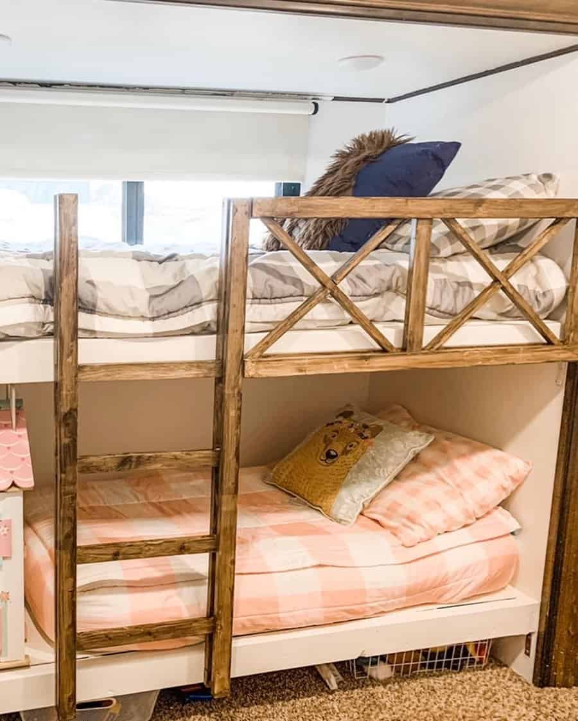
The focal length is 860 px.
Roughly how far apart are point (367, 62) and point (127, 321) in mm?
1253

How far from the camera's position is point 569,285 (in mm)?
2322

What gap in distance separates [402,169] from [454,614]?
1291mm

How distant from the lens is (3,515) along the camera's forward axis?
1.96m

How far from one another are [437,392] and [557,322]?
2.33 feet

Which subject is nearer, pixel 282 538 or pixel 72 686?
pixel 72 686

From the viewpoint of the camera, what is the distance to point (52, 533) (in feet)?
7.70

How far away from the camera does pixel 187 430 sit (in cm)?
311

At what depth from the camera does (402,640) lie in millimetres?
2402

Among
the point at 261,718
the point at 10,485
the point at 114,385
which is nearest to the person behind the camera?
the point at 10,485

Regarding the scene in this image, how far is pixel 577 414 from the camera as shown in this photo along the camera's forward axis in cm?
242

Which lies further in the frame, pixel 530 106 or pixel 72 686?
pixel 530 106

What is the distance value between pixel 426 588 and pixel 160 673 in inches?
30.8

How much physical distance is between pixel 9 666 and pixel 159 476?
3.22 feet

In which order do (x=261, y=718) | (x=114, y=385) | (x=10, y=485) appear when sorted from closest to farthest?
(x=10, y=485)
(x=261, y=718)
(x=114, y=385)

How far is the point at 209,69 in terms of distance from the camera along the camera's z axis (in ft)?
9.46

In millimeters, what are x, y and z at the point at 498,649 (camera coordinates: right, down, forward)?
(668, 922, 2734)

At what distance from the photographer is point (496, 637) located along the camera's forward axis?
2.57m

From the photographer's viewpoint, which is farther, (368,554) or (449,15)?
(368,554)

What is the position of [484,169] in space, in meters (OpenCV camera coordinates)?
(0.65, -0.63, 2.83)

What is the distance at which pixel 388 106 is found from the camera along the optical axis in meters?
3.46

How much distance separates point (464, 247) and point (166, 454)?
932 millimetres

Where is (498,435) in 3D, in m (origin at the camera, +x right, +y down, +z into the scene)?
(0.66, 0.24, 2.72)
